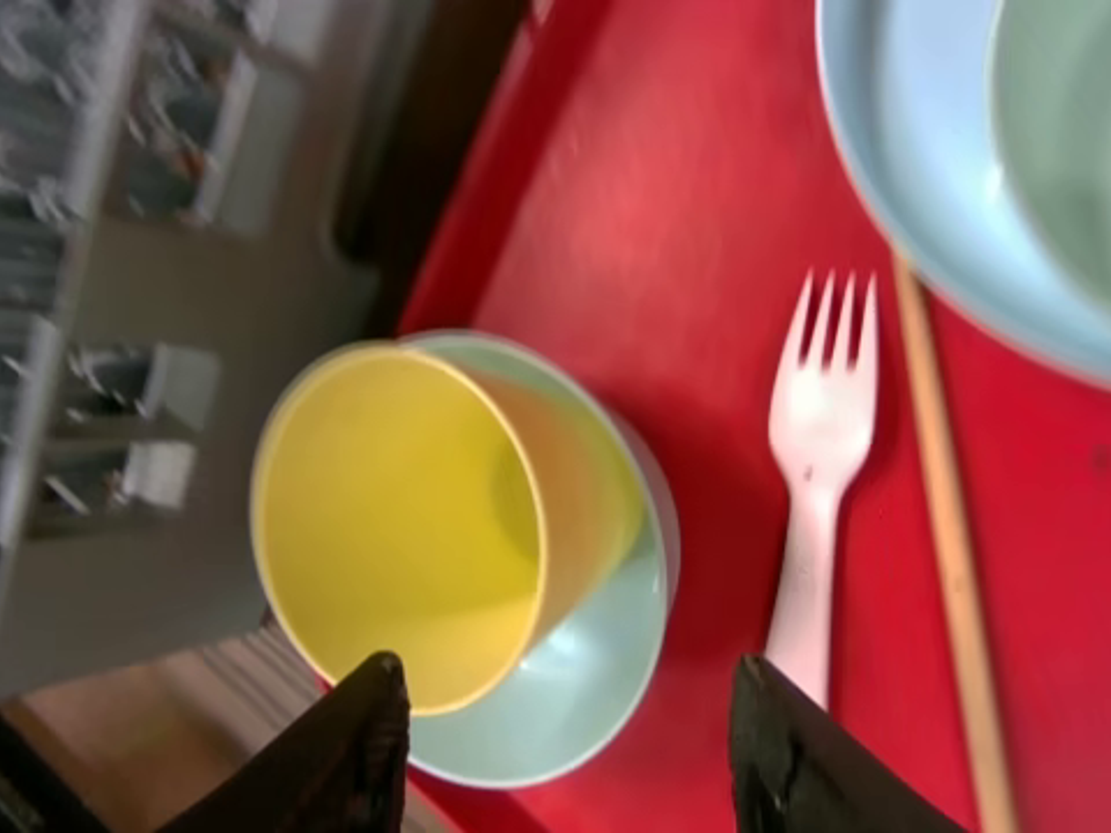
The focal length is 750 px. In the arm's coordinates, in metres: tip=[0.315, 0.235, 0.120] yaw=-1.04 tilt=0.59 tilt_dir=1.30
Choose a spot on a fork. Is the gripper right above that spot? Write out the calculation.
Fork: pixel (822, 403)
Going straight down, the gripper lands at: (759, 534)
Gap right in the image ≈ 0.018 m
Gap up in the image ≈ 0.036 m
Image right, in the arm's axes = (cos(yaw), sin(yaw)) = (cos(-1.04), sin(-1.04)) = (0.506, -0.862)
Image up, in the arm's axes = (-sin(yaw), cos(yaw)) = (0.862, 0.506)
Move = gap right · image right + gap up · image up = 0.018 · (0.506, -0.862) + 0.036 · (0.862, 0.506) = (0.040, 0.003) m
New position = tip + move = (0.315, 0.235) + (0.040, 0.003) = (0.355, 0.238) m
Length of the move = √(0.040² + 0.003²) = 0.040 m
Lined up (within 0.02 m)? 0.040 ≥ 0.02, so no
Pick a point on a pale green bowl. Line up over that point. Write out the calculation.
Pale green bowl: pixel (505, 743)
Going straight down, the gripper lands at: (759, 534)
Gap right in the image ≈ -0.062 m
Gap up in the image ≈ -0.058 m
Image right, in the arm's axes = (cos(yaw), sin(yaw)) = (cos(-1.04), sin(-1.04)) = (0.506, -0.862)
Image up, in the arm's axes = (-sin(yaw), cos(yaw)) = (0.862, 0.506)
Move = gap right · image right + gap up · image up = -0.062 · (0.506, -0.862) + (-0.058) · (0.862, 0.506) = (-0.081, 0.024) m
New position = tip + move = (0.315, 0.235) + (-0.081, 0.024) = (0.234, 0.259) m
Length of the move = √((-0.081)² + 0.024²) = 0.084 m
Already lined up (within 0.02 m)? 0.084 ≥ 0.02, so no
